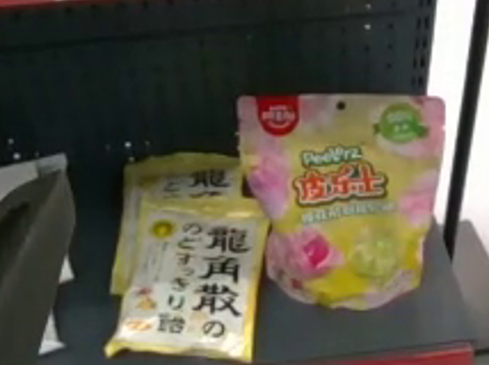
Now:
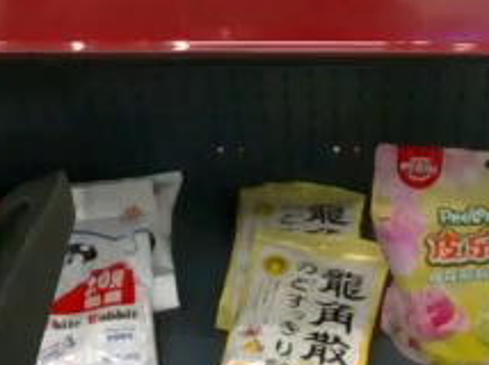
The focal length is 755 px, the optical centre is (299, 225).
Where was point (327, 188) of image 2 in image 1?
[208, 155]
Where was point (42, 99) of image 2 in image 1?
out of view
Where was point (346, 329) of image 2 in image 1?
[233, 279]
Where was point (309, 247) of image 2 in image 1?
[194, 210]
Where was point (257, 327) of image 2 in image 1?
[148, 286]
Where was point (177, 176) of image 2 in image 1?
[61, 159]
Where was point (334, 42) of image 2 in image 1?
out of view
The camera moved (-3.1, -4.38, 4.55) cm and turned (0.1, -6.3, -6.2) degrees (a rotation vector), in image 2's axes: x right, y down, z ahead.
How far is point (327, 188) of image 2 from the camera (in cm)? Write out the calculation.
In image 1: (208, 155)
Lens distortion: small
Without the rotation = (208, 155) rotated by (-0.1, 6.3, 6.2) degrees = (299, 152)
Shift in y = 152 - 188 = -36 px
Pixels from centre = 152 - 225 = -73 px
Depth = (focal length · move down - pixels from centre · move ahead) / shift = (755 · (-4.38) - (-73) · 4.55) / (-36) = (-3306.9 - (-332.15)) / (-36) = -2974.75 / (-36) = 82.6 cm
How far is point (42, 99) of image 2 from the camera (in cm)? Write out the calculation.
In image 1: out of view, so can't triangulate
Depth by eye ≈ 77.5 cm
